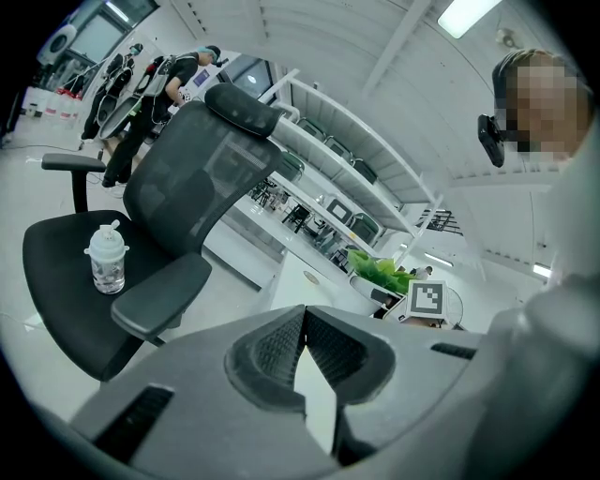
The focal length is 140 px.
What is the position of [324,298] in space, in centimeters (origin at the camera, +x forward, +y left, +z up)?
(32.9, -5.4, -15.1)

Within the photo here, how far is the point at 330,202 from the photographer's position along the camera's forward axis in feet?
3.99

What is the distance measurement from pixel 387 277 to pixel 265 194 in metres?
4.00

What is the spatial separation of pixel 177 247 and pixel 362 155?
70.06 inches

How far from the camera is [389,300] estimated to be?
215 millimetres

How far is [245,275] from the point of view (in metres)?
1.26

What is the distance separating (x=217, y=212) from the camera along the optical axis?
40.7cm

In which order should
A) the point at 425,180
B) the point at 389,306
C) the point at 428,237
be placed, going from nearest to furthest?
1. the point at 389,306
2. the point at 425,180
3. the point at 428,237

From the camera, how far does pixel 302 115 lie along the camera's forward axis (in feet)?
4.54

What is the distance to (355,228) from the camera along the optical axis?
4.154ft

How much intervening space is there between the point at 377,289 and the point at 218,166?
55.4 cm

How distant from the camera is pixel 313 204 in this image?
109.9 cm

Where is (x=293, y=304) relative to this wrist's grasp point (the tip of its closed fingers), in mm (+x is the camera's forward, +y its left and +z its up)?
(120, 24, -62)

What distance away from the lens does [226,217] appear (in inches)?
67.55

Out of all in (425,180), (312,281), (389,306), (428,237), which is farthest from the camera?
(428,237)

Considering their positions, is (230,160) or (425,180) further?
(425,180)

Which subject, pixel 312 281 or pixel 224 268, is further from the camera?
pixel 224 268

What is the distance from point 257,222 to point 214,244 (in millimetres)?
607

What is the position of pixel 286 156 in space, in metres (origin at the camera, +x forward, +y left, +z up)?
(1.163, 0.150, 0.734)

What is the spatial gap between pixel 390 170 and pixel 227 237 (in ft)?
6.46

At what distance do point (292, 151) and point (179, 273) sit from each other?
1.69 metres

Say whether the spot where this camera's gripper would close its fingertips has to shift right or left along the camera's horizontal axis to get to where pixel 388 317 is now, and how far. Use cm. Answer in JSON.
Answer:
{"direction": "right", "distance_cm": 13.8}

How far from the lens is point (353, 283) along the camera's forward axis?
0.27 metres

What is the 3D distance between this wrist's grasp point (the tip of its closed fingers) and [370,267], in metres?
0.21

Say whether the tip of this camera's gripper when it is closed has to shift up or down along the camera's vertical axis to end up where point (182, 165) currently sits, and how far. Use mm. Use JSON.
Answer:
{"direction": "up", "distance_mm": 299}

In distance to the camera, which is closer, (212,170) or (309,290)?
(309,290)

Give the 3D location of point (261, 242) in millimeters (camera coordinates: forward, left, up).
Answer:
(1775, 541, -62)
